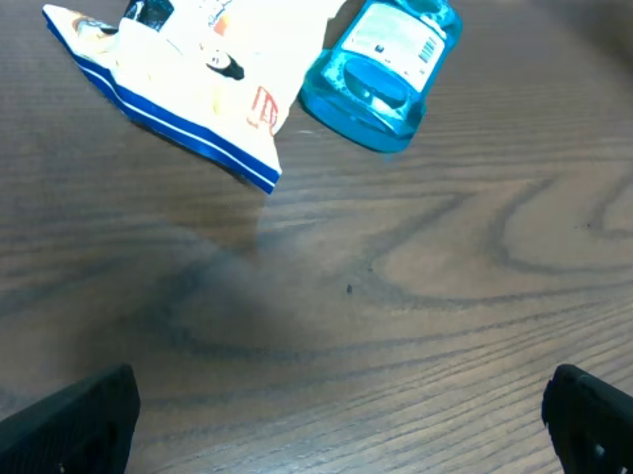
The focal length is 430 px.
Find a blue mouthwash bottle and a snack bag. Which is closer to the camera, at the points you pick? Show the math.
Blue mouthwash bottle: pixel (369, 78), depth ≈ 26.0 cm
Snack bag: pixel (199, 65), depth ≈ 20.4 cm
Comparison: 20.4 < 26.0
Closer to the camera: snack bag
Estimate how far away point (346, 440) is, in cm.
20.8
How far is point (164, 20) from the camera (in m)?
0.205
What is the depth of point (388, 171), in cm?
27.7
